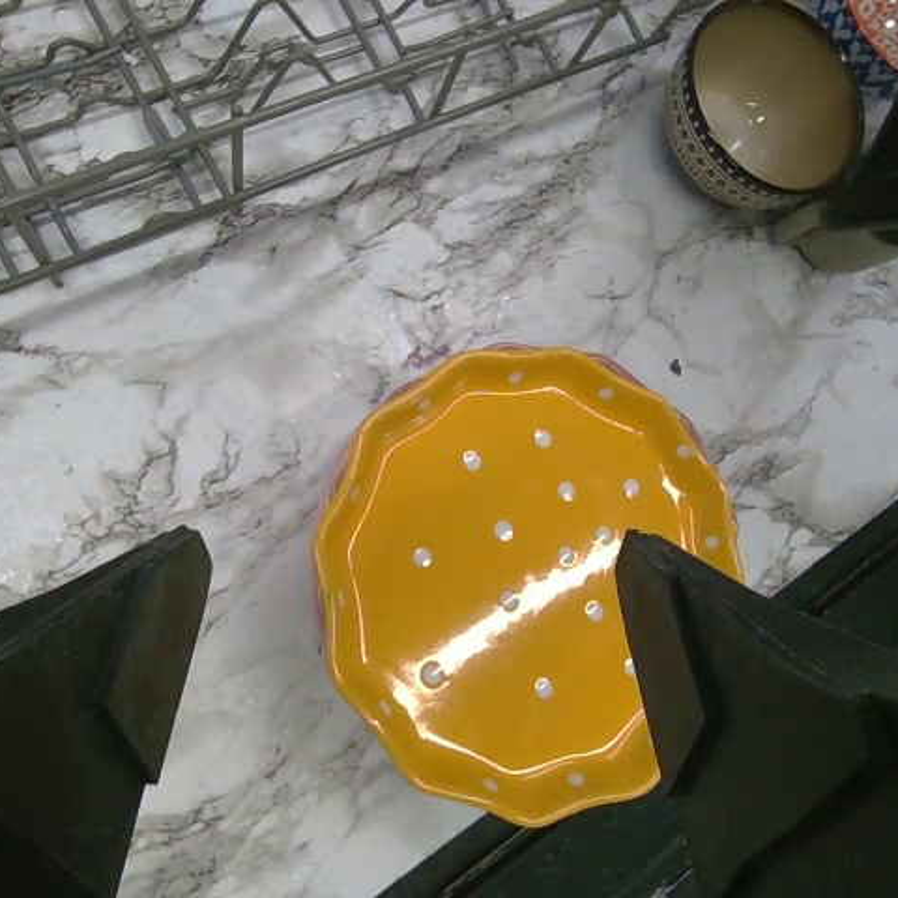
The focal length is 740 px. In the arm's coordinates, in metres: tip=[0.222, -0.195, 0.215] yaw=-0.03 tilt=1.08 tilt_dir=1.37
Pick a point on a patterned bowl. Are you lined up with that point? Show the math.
Patterned bowl: at (764, 103)
Spot straight below the gripper: (319, 568)
Gap right in the image ≈ 0.256 m
Gap up in the image ≈ 0.274 m
Image right, in the arm's axes = (cos(yaw), sin(yaw)) = (cos(-0.03), sin(-0.03)) = (1.000, -0.030)
Image up, in the arm's axes = (-sin(yaw), cos(yaw)) = (0.030, 1.000)
Move = gap right * image right + gap up * image up = 0.256 * (1.000, -0.030) + 0.274 * (0.030, 1.000) = (0.264, 0.266) m
Target = tip + move = (0.222, -0.195) + (0.264, 0.266) = (0.486, 0.071) m
Length of the move = sqrt(0.264^2 + 0.266^2) = 0.375 m
Lined up (within 0.02 m)? 0.375 >= 0.02, so no
